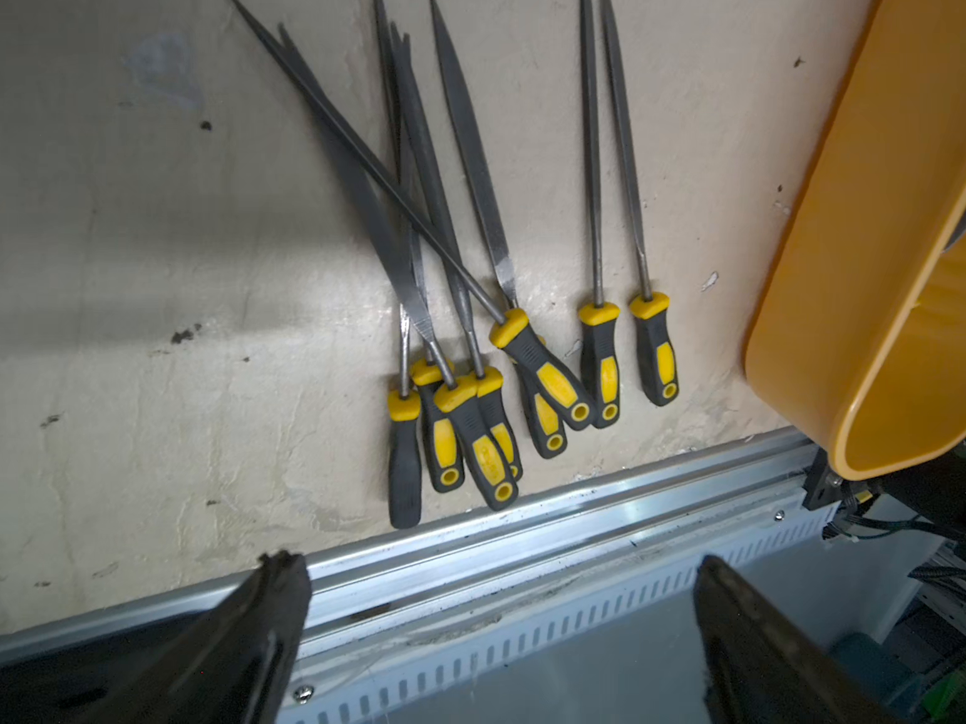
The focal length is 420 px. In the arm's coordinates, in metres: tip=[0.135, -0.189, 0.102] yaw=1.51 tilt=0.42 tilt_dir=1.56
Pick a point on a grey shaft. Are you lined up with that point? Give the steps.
Grey shaft: pixel (608, 10)
Where the gripper would land: (418, 391)
Gap right in the image: about 0.077 m
Gap up in the image: about 0.118 m
Image right, in the arm's axes = (cos(yaw), sin(yaw)) = (cos(1.51), sin(1.51)) = (0.061, 0.998)
Image up, in the arm's axes = (-sin(yaw), cos(yaw)) = (-0.998, 0.061)
Move = gap right * image right + gap up * image up = 0.077 * (0.061, 0.998) + 0.118 * (-0.998, 0.061) = (-0.113, 0.084) m
Target = tip + move = (0.135, -0.189) + (-0.113, 0.084) = (0.022, -0.105) m
Distance to move = sqrt((-0.113)^2 + 0.084^2) = 0.141 m
Lined up (within 0.02 m)? 0.141 >= 0.02, so no
